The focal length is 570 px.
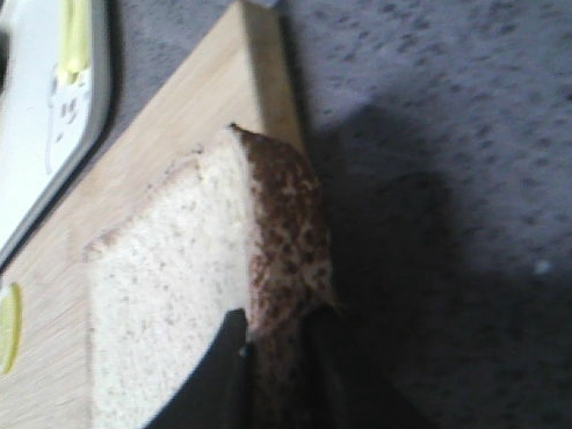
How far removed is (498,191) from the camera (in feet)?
0.415

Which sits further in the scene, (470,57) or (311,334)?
(470,57)

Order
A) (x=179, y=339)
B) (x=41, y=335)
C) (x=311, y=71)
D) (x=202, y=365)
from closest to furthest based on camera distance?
1. (x=202, y=365)
2. (x=179, y=339)
3. (x=311, y=71)
4. (x=41, y=335)

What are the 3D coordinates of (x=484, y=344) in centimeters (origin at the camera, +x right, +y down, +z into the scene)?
(4.2, 2.8, 12.5)

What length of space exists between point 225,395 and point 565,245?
7.4cm

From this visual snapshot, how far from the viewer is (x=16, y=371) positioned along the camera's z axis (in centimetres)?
35.4

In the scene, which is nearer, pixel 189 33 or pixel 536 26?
pixel 536 26

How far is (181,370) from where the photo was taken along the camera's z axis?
14.9 cm

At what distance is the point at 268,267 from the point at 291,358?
1.6cm

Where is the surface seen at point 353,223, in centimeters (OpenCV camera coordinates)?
(1.9, 0.2, 16.0)

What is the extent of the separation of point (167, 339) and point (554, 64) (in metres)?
0.115

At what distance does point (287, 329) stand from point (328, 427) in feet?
0.066

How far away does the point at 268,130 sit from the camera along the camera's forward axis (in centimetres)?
17.3

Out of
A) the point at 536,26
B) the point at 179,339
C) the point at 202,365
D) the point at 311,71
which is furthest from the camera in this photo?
the point at 311,71

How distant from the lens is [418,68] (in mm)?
148

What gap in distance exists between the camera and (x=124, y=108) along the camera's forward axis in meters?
0.312

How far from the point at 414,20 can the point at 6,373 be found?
1.128 feet

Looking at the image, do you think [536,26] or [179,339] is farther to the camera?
[179,339]

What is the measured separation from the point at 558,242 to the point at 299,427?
6.3cm

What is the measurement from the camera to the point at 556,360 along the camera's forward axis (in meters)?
0.113

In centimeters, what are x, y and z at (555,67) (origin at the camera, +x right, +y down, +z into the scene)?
(5.6, -3.0, 11.9)

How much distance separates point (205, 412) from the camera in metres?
0.078

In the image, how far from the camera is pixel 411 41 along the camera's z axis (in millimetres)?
151
